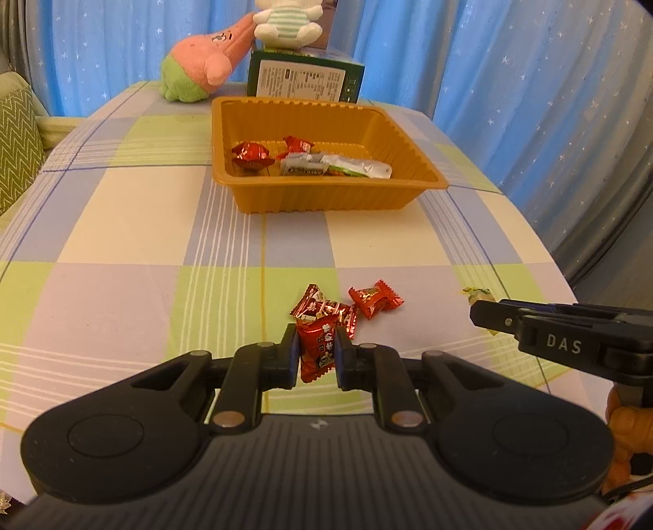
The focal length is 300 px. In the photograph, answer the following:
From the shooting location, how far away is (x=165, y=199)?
0.317 m

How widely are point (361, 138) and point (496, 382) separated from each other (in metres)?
0.467

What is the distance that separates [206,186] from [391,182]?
0.713 feet

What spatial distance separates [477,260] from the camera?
0.357 m

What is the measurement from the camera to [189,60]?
44.5 centimetres

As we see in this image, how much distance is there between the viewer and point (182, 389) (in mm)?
68

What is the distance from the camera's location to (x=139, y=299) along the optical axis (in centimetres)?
22.9

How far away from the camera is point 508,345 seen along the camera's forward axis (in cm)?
27.2

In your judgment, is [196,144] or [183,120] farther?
[183,120]

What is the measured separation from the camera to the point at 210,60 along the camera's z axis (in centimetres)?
44.9

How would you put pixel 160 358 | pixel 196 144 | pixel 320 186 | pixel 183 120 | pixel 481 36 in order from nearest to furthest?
pixel 160 358, pixel 320 186, pixel 196 144, pixel 183 120, pixel 481 36

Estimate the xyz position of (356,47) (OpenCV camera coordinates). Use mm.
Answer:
(104, -575, 680)

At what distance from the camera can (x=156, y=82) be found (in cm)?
59.4

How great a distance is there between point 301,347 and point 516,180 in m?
1.126

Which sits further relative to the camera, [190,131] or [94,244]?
[190,131]

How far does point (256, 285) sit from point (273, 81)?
1.261 ft

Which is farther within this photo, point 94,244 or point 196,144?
point 196,144

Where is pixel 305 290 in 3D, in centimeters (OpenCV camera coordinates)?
(-1.2, 2.9, 27.5)

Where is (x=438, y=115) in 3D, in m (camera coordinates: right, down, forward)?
(0.368, -0.441, 0.814)

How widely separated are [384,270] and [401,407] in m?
0.253

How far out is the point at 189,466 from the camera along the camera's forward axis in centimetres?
4.3

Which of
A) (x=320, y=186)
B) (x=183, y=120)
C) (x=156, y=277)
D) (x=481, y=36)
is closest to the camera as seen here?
(x=156, y=277)

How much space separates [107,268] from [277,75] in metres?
0.410
